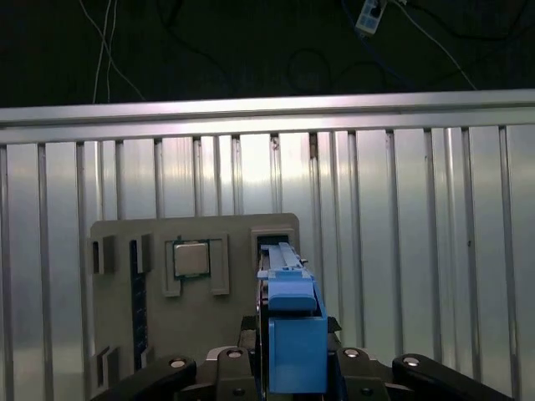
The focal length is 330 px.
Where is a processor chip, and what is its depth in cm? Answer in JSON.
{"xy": [191, 259], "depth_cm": 32.0}
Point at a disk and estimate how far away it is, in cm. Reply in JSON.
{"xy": [291, 327], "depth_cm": 11.8}
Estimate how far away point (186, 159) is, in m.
0.341
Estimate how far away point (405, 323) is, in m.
0.341
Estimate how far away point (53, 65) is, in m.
1.175
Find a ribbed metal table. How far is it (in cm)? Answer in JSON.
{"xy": [418, 250], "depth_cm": 34.3}
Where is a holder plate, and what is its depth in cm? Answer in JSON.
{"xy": [125, 334], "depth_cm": 32.6}
